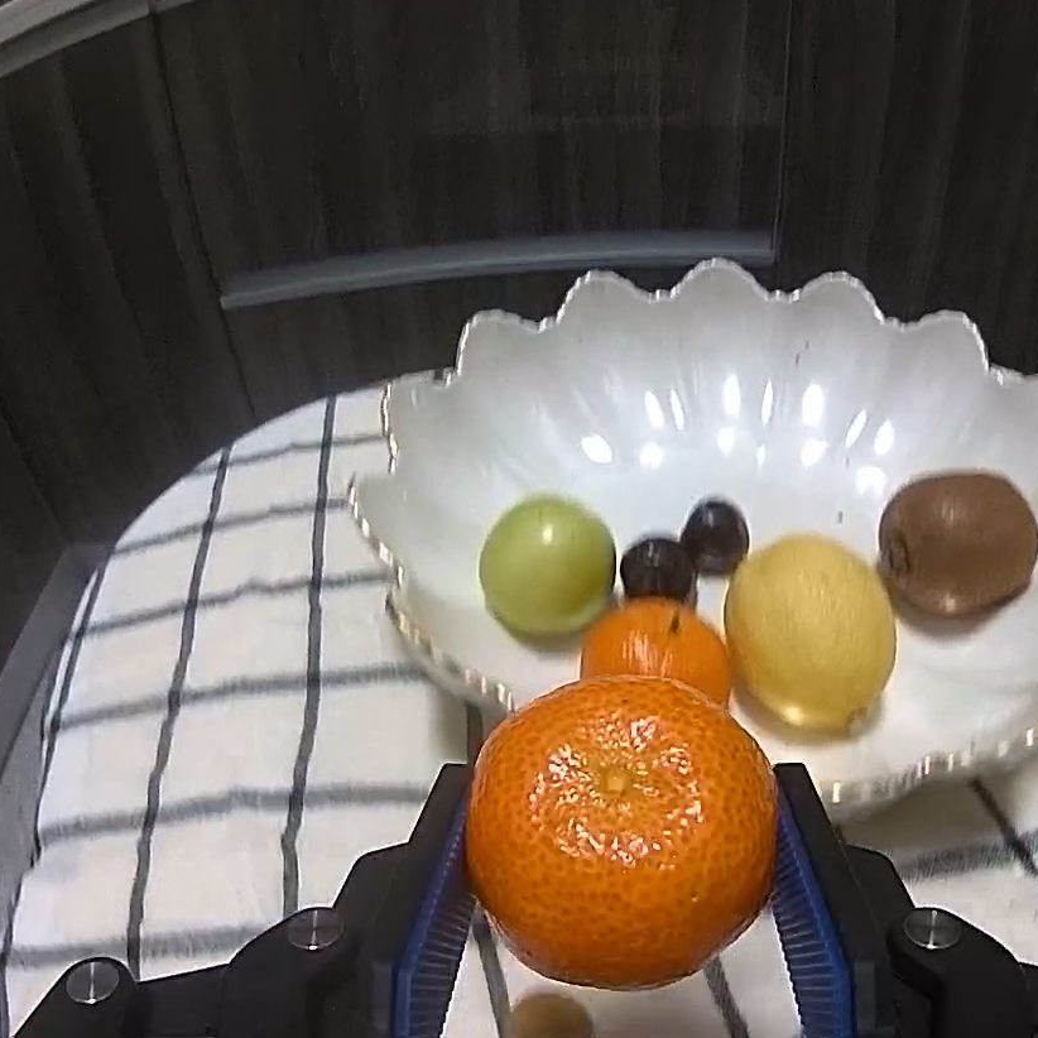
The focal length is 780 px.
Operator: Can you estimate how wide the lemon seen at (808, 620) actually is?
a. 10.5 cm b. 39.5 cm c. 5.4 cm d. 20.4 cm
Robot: c
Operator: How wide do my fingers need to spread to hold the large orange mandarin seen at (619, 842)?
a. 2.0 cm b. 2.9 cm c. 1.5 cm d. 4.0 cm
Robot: d
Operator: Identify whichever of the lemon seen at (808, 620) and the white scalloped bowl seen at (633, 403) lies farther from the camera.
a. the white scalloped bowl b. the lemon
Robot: a
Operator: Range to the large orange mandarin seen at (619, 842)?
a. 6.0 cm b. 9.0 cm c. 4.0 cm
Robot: b
